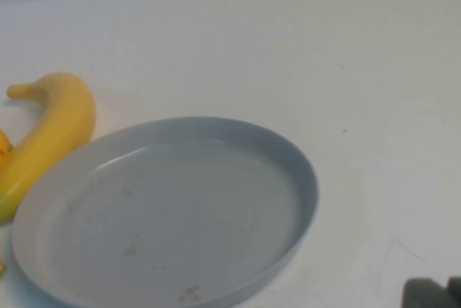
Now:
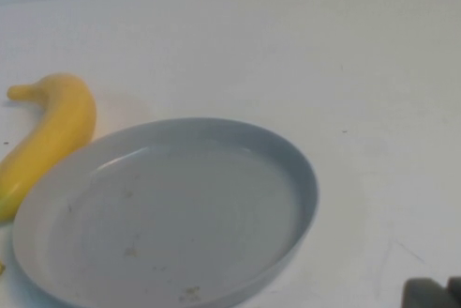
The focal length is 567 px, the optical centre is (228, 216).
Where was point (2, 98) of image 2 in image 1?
[2, 96]
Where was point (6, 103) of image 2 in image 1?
[5, 102]
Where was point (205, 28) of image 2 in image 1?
[205, 27]
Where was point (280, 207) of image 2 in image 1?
[280, 206]
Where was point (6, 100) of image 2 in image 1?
[5, 98]
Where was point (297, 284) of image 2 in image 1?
[297, 283]
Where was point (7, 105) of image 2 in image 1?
[6, 104]
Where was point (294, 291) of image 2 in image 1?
[294, 291]
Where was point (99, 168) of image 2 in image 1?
[99, 167]
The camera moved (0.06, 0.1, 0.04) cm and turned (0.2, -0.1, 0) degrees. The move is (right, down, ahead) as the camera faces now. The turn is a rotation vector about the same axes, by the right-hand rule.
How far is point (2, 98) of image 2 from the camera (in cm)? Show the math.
Same point in image 1: (2, 96)
Lens distortion: small
Without the rotation = (2, 96) rotated by (-0.2, 0.1, 0) degrees = (3, 98)
Disparity in x = 3 − 2 = 1 px, too small to triangulate
Depth ≈ 53.1 cm
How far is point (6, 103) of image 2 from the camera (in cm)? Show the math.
Same point in image 1: (5, 102)
Lens distortion: small
Without the rotation = (5, 102) rotated by (-0.2, 0.1, 0) degrees = (6, 104)
Disparity in y = 104 − 103 = 1 px, too small to triangulate
Depth ≈ 52.2 cm
